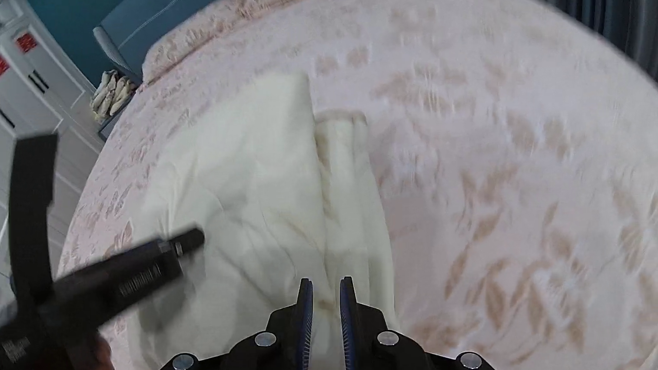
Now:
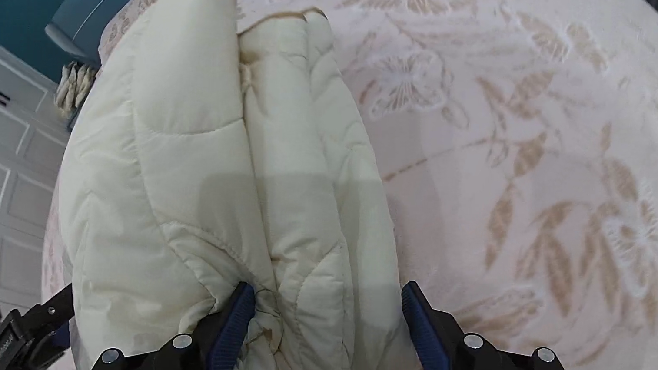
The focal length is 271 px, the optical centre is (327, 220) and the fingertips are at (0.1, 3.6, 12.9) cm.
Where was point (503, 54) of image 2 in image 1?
[485, 152]
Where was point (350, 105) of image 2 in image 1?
[374, 188]
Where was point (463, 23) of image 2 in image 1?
[461, 123]
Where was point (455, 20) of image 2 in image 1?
[456, 120]
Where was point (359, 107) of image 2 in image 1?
[378, 189]
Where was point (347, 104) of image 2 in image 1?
[372, 187]
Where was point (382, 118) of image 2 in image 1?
[392, 198]
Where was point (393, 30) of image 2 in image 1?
[408, 126]
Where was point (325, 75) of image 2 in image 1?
[362, 165]
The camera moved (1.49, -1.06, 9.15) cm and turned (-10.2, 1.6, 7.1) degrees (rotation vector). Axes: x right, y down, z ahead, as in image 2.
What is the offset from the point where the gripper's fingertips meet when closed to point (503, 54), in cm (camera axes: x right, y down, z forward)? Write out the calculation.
In image 1: (485, 152)
Lens distortion: too large to triangulate
Estimated depth ≈ 14.5 cm
Right of the camera ≈ 13.6 cm
Down from the camera ≈ -12.8 cm
Offset = (right, down, depth) − fingertips = (13.6, -12.8, 14.5) − (0.1, 3.6, 12.9) = (13.5, -16.4, 1.6) cm
Would the fingertips close on that exact spot? no
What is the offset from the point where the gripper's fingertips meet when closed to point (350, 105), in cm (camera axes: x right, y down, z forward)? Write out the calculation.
In image 1: (374, 188)
Lens distortion: too large to triangulate
Estimated depth ≈ 13.6 cm
Right of the camera ≈ 1.2 cm
Down from the camera ≈ -6.2 cm
Offset = (right, down, depth) − fingertips = (1.2, -6.2, 13.6) − (0.1, 3.6, 12.9) = (1.1, -9.8, 0.7) cm
Would the fingertips close on that exact spot? no
